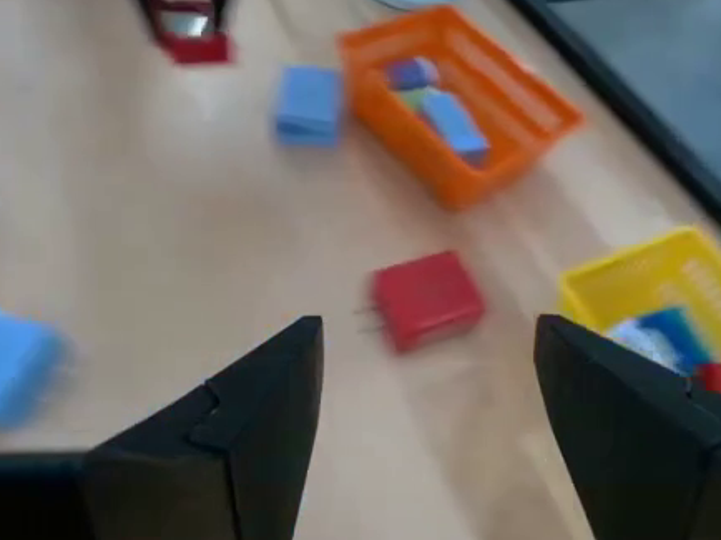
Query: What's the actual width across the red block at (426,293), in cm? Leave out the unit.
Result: 5.8
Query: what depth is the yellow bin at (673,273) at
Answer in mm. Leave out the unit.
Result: 346
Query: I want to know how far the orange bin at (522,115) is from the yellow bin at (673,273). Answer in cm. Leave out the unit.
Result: 15.7
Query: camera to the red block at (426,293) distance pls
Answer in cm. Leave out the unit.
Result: 31.0
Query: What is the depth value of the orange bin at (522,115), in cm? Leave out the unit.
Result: 41.1
